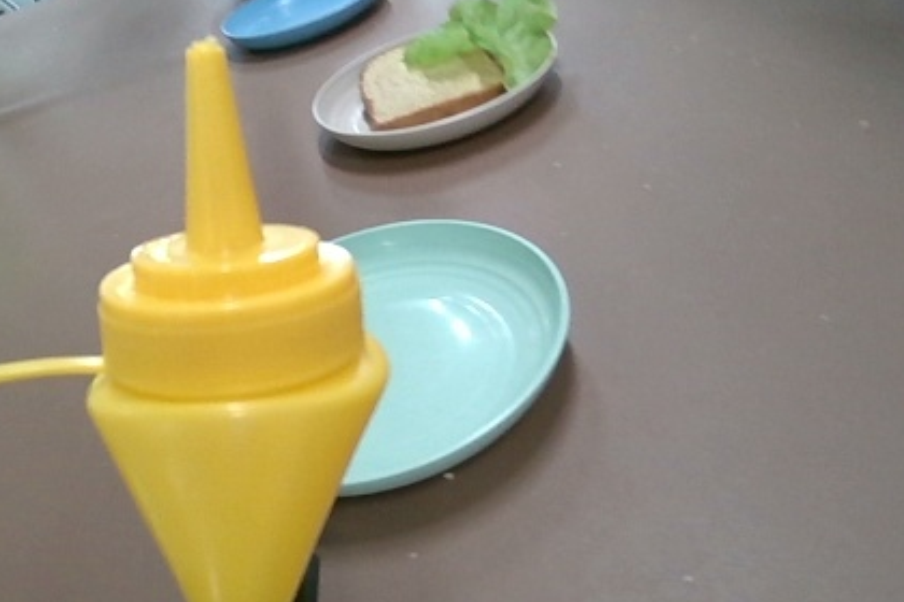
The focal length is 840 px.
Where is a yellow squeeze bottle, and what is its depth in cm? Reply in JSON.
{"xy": [231, 403], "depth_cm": 11.0}
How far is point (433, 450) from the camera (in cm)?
36.5
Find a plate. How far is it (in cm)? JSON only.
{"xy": [304, 7], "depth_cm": 98.3}
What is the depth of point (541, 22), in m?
0.654
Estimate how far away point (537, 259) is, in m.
0.425
